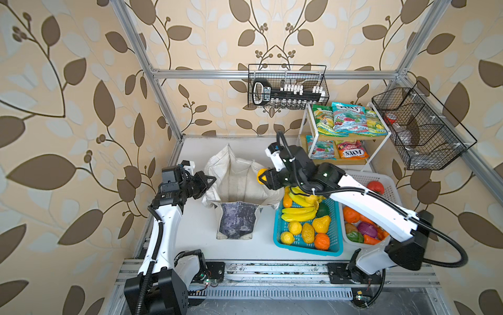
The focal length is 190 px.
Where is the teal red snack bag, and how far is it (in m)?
(348, 118), 0.757 m
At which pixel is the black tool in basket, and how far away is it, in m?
(262, 92), 0.851 m
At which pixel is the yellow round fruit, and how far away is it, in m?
(287, 238), 0.790 m
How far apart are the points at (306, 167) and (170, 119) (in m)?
0.93
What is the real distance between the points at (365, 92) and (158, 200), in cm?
108.4
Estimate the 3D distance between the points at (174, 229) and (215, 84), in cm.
74.4
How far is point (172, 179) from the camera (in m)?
0.60
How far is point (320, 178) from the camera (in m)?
0.48
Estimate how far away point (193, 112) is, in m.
1.13
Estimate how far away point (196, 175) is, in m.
0.70
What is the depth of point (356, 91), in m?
1.02
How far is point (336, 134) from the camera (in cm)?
76.5
